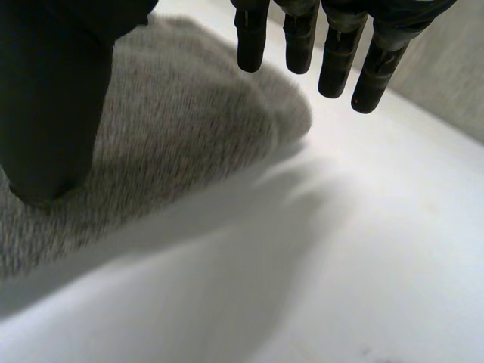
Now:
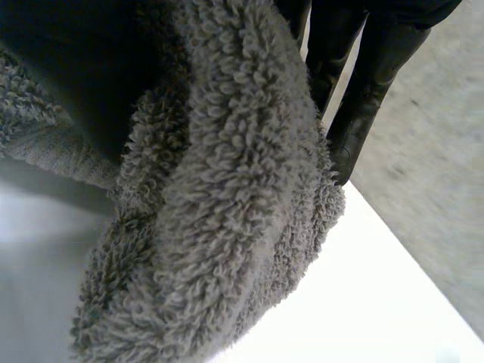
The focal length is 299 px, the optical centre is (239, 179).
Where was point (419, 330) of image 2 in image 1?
out of view
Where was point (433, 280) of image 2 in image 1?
out of view
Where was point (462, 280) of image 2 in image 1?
out of view
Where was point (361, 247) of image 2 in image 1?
out of view
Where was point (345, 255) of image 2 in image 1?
out of view
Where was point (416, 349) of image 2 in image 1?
out of view
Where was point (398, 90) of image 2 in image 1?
out of view
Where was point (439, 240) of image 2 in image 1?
out of view
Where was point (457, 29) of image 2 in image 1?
out of view
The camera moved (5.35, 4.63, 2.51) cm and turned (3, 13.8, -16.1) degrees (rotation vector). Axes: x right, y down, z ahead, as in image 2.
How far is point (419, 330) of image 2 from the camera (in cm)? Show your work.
In image 1: out of view, so can't triangulate
Estimated depth: about 30.7 cm
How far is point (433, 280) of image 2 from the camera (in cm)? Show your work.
In image 1: out of view, so can't triangulate
Estimated depth: about 49.5 cm
